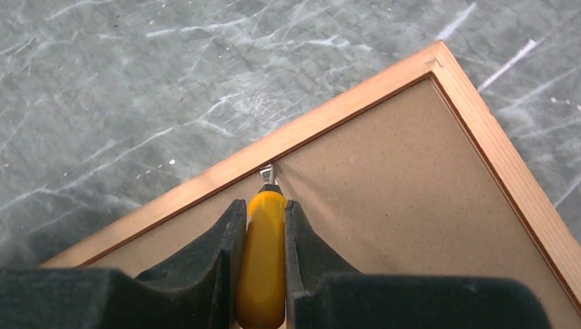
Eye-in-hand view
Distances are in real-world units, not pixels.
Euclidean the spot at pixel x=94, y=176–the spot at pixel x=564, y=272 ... 30 cm.
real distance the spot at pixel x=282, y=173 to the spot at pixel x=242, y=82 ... 7 cm.
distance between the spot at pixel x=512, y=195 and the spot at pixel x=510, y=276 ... 4 cm.
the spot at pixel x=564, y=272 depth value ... 18 cm.
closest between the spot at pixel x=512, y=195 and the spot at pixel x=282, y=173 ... The spot at pixel x=512, y=195.
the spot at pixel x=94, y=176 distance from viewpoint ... 27 cm.
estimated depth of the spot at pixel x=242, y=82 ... 25 cm.
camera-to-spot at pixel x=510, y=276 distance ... 20 cm.
